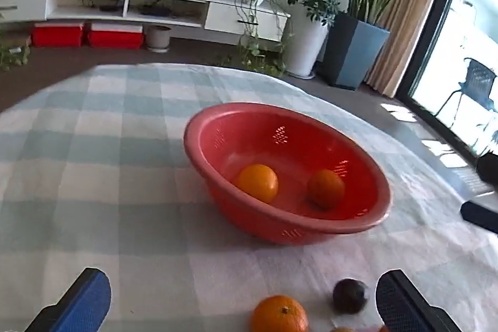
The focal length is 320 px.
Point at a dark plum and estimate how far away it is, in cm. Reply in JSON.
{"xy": [350, 296], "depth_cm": 23.8}
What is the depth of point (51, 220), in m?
0.232
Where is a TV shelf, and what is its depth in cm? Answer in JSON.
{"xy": [127, 7], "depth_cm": 169.2}
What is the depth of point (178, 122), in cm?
40.9
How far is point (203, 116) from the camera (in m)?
0.321
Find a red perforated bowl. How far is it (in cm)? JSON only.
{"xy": [368, 188], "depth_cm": 30.4}
